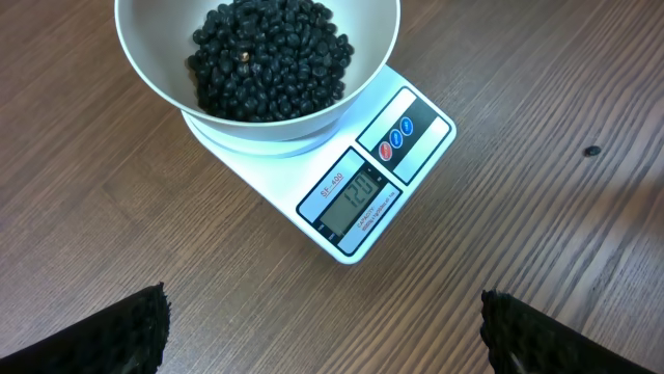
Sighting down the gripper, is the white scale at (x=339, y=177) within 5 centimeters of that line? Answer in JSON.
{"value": true}
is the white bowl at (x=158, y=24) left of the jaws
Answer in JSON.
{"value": true}
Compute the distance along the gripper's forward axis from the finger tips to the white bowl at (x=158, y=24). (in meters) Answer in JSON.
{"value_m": 0.178}
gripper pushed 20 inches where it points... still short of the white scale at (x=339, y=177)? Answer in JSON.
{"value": false}
